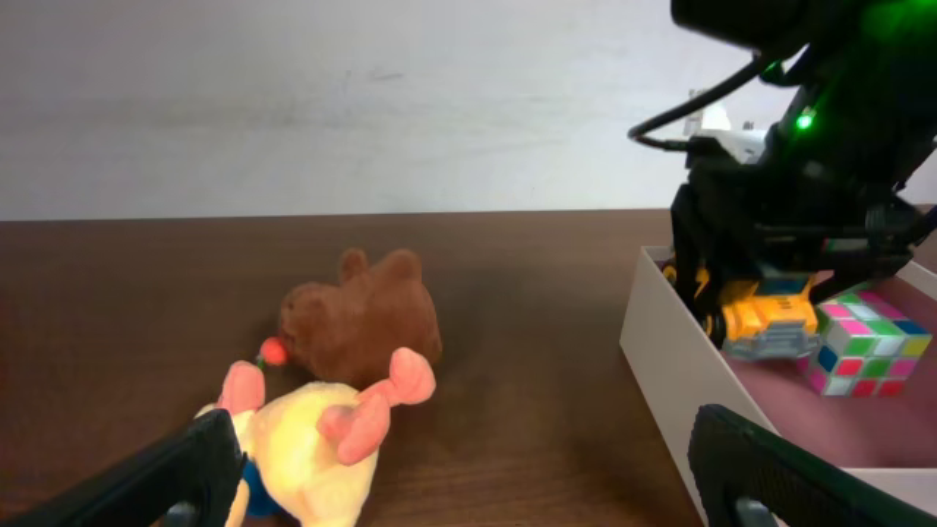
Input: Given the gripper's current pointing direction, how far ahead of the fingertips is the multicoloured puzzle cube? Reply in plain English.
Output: Looking down the gripper's axis, the fingertips are behind the multicoloured puzzle cube by 19.4 cm.
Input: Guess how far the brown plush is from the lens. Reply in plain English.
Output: Relative to the camera, the brown plush sits at a depth of 32.3 cm.
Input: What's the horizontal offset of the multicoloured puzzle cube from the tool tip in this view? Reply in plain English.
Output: The horizontal offset in the image from the tool tip to the multicoloured puzzle cube is 27.3 cm right.
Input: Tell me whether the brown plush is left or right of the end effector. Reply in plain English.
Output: Aligning the TCP with the brown plush requires a shift to the left.
